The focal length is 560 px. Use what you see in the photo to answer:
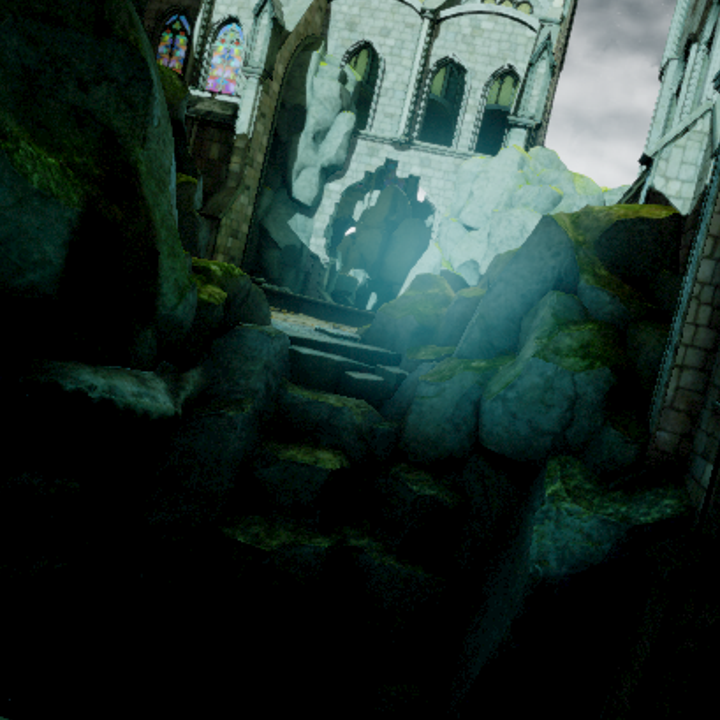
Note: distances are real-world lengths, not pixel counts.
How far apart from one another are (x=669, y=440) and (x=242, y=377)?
728 cm

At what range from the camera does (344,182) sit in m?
28.5

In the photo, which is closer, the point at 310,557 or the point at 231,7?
the point at 310,557

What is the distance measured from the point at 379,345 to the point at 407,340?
39.2 inches

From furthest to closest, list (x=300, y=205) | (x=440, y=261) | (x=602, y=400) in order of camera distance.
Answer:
1. (x=300, y=205)
2. (x=440, y=261)
3. (x=602, y=400)

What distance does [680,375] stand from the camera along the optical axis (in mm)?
7898

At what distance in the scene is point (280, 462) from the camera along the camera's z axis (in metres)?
9.98

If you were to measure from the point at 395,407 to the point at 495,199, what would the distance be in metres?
12.5

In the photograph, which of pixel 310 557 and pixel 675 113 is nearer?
pixel 310 557

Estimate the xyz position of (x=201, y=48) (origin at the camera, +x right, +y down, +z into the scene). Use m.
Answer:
(-8.09, -16.42, 30.19)

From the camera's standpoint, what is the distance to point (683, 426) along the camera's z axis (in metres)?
7.91

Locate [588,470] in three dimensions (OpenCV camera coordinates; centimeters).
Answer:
(370, 176, 870)

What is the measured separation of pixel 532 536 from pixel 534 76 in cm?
1994

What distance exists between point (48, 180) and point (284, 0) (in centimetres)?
2701

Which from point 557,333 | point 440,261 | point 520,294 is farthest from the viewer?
point 440,261

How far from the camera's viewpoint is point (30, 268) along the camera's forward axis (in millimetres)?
7439

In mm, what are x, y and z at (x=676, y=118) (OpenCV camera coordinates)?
(9735, -7417, 15786)

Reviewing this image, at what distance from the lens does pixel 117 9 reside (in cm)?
892

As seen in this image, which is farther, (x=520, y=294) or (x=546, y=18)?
(x=546, y=18)

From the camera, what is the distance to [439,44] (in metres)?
27.0

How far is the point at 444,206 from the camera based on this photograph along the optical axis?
27150 mm

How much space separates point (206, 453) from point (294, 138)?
2157cm

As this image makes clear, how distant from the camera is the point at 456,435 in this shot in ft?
33.6
